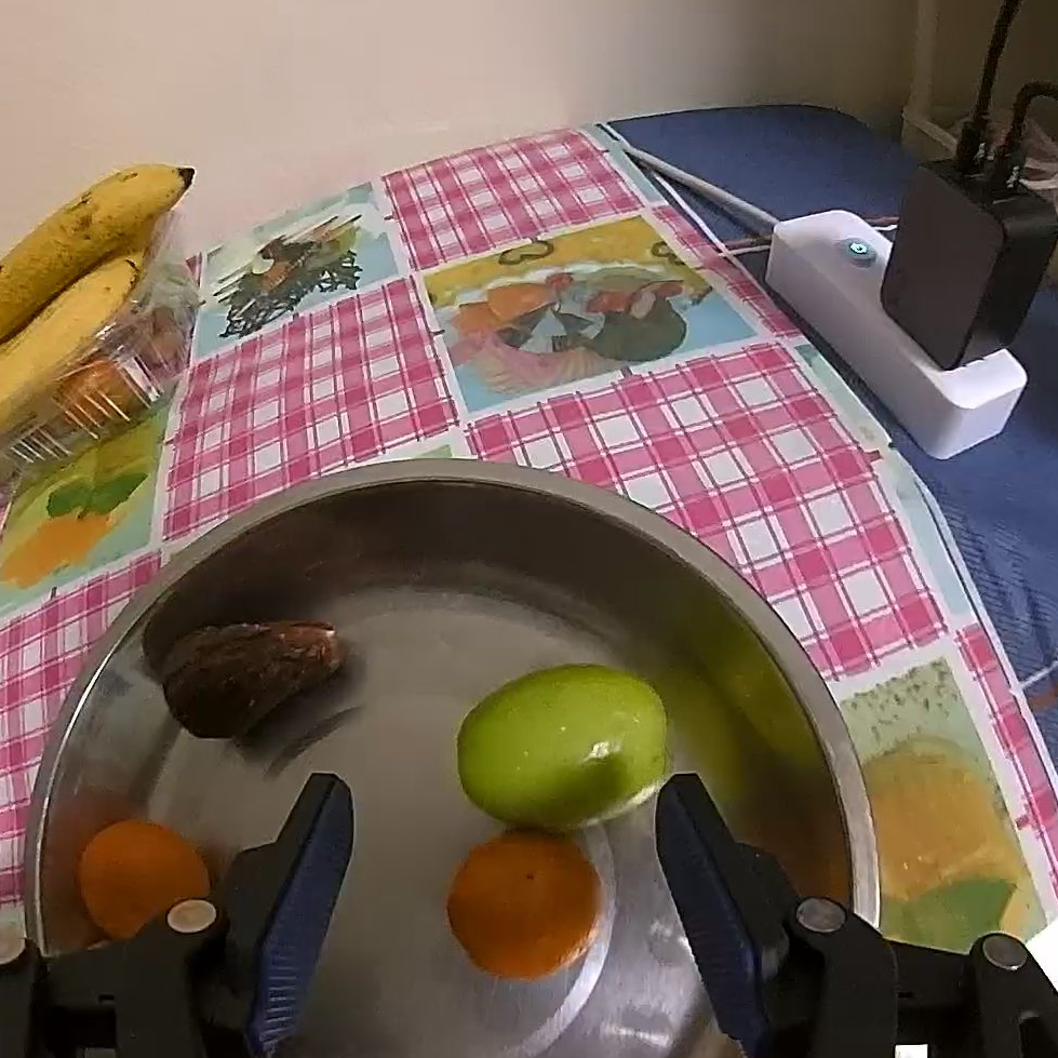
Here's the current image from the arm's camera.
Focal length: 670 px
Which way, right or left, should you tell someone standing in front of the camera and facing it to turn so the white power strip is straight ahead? Left.
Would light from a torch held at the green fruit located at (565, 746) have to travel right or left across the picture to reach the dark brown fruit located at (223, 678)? Left.
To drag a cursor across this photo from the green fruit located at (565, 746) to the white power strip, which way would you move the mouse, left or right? Right.
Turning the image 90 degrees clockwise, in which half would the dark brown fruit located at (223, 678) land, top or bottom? Top.
